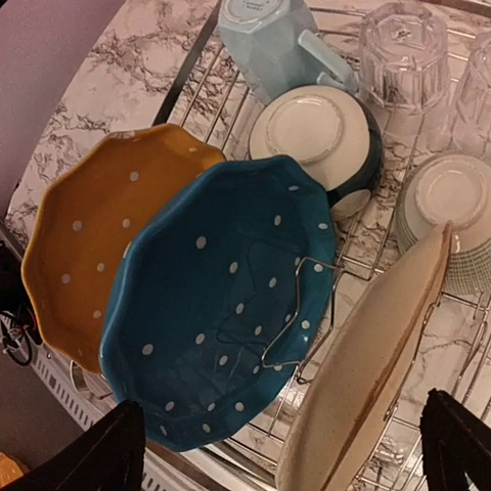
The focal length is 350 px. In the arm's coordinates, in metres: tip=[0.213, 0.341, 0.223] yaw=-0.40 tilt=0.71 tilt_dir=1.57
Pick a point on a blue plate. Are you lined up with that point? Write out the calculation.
Blue plate: pixel (205, 294)
Going straight down, the gripper lands at: (357, 346)
Offset right in the picture ≈ -0.068 m
Offset up in the picture ≈ 0.043 m
Picture right, in the arm's axes = (cos(yaw), sin(yaw)) = (cos(-0.40), sin(-0.40)) = (0.921, -0.389)
Picture up, in the arm's axes = (-sin(yaw), cos(yaw)) = (0.389, 0.921)
Move = offset right × picture right + offset up × picture up = -0.068 × (0.921, -0.389) + 0.043 × (0.389, 0.921) = (-0.046, 0.066) m
Target = tip + move = (0.213, 0.341) + (-0.046, 0.066) = (0.167, 0.407) m
Length of the move = √((-0.046)² + 0.066²) = 0.080 m
Lined up (within 0.02 m)? 0.080 ≥ 0.02, so no
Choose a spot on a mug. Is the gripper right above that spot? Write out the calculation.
Mug: pixel (275, 46)
Going straight down, the gripper lands at: (357, 346)
Offset right in the picture ≈ -0.031 m
Offset up in the picture ≈ 0.222 m
Picture right, in the arm's axes = (cos(yaw), sin(yaw)) = (cos(-0.40), sin(-0.40)) = (0.921, -0.389)
Picture up, in the arm's axes = (-sin(yaw), cos(yaw)) = (0.389, 0.921)
Move = offset right × picture right + offset up × picture up = -0.031 × (0.921, -0.389) + 0.222 × (0.389, 0.921) = (0.058, 0.217) m
Target = tip + move = (0.213, 0.341) + (0.058, 0.217) = (0.271, 0.558) m
Length of the move = √(0.058² + 0.217²) = 0.225 m
Lined up (within 0.02 m)? 0.225 ≥ 0.02, so no
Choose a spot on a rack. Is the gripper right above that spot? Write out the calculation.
Rack: pixel (482, 332)
Going straight down, the gripper lands at: (357, 346)
Offset right in the picture ≈ 0.111 m
Offset up in the picture ≈ 0.005 m
Picture right, in the arm's axes = (cos(yaw), sin(yaw)) = (cos(-0.40), sin(-0.40)) = (0.921, -0.389)
Picture up, in the arm's axes = (-sin(yaw), cos(yaw)) = (0.389, 0.921)
Move = offset right × picture right + offset up × picture up = 0.111 × (0.921, -0.389) + 0.005 × (0.389, 0.921) = (0.104, -0.039) m
Target = tip + move = (0.213, 0.341) + (0.104, -0.039) = (0.317, 0.302) m
Length of the move = √(0.104² + (-0.039)²) = 0.111 m
Lined up (within 0.02 m)? 0.111 ≥ 0.02, so no
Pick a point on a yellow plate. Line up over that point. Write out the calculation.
Yellow plate: pixel (95, 209)
Going straight down, the gripper lands at: (357, 346)
Offset right in the picture ≈ -0.145 m
Offset up in the picture ≈ 0.097 m
Picture right, in the arm's axes = (cos(yaw), sin(yaw)) = (cos(-0.40), sin(-0.40)) = (0.921, -0.389)
Picture up, in the arm's axes = (-sin(yaw), cos(yaw)) = (0.389, 0.921)
Move = offset right × picture right + offset up × picture up = -0.145 × (0.921, -0.389) + 0.097 × (0.389, 0.921) = (-0.096, 0.146) m
Target = tip + move = (0.213, 0.341) + (-0.096, 0.146) = (0.117, 0.487) m
Length of the move = √((-0.096)² + 0.146²) = 0.175 m
Lined up to begin with (within 0.02 m)? 0.175 ≥ 0.02, so no
